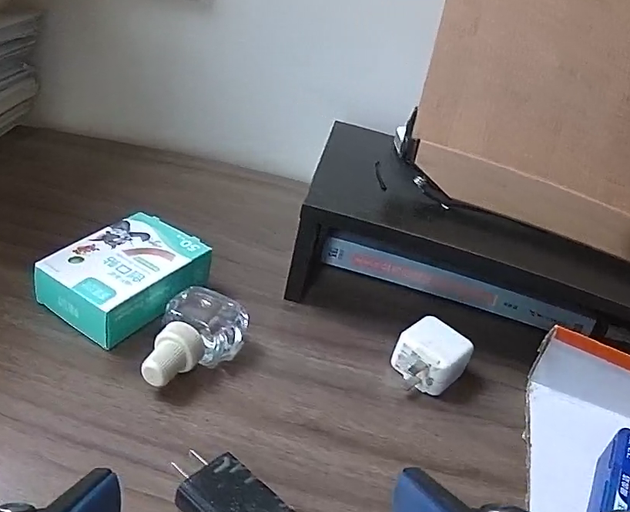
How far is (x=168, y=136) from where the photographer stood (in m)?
0.596

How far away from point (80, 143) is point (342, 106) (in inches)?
10.93

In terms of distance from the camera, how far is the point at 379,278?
461 mm

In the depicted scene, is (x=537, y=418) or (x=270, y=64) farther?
(x=270, y=64)

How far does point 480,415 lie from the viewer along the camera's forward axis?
0.351 m

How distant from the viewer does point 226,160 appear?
0.600 m

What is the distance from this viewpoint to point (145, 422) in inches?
11.38

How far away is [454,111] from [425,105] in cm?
2.1

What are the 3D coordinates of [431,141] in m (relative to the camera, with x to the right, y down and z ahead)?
(0.087, -0.086, 0.416)

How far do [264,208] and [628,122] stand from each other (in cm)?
32.5

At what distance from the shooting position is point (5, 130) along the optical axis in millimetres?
564

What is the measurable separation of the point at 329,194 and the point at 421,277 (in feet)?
0.362

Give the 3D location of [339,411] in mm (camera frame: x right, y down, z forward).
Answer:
(15, 91, 329)

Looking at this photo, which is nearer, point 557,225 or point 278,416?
point 278,416

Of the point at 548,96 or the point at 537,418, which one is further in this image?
the point at 548,96

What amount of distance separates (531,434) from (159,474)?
0.234 metres

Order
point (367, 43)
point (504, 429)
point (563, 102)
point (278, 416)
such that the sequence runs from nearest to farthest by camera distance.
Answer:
point (278, 416), point (504, 429), point (563, 102), point (367, 43)

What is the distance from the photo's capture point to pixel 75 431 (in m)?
0.272

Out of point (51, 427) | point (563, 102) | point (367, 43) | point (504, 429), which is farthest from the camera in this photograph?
point (367, 43)

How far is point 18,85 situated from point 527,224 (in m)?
0.518

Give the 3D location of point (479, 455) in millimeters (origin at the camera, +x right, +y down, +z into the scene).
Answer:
(101, 116, 321)

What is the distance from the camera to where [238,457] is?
0.933 ft

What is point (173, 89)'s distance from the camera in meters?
0.571
